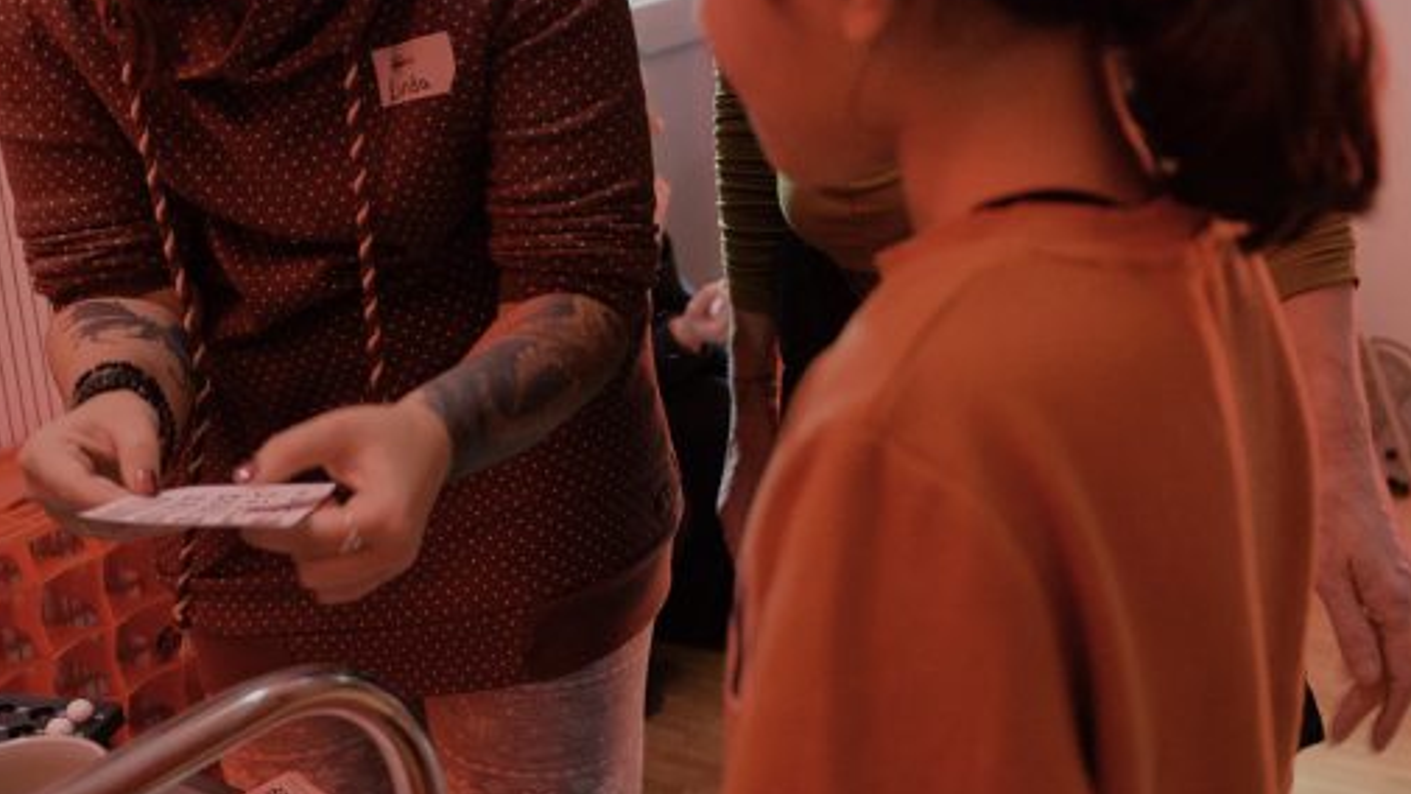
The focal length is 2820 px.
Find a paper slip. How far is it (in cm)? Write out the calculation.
Pixel: (210, 507)
Edge pixels: (79, 518), (336, 487)
Apparent size = √((336 − 79)² + (518 − 487)²) = 259 px
Real size ≈ 14.3 cm
Depth = focal length × real size / apparent size = 2820 × 14.3 / 259 = 155.7 cm
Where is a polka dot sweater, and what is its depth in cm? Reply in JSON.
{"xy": [431, 194], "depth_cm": 174.3}
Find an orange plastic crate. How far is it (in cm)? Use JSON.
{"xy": [1, 596], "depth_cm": 250.4}
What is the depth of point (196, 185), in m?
1.772
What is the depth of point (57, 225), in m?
1.830
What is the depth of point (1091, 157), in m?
1.295
